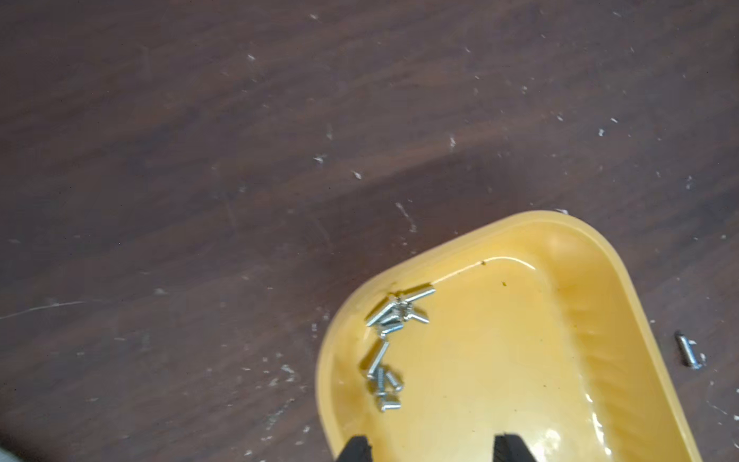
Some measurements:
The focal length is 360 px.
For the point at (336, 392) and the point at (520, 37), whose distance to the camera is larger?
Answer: Farther: the point at (520, 37)
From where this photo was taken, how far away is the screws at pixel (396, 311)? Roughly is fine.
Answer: Approximately 224 millimeters.
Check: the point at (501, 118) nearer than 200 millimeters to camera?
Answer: no
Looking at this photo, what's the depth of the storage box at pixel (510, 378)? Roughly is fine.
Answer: About 221 millimeters from the camera.
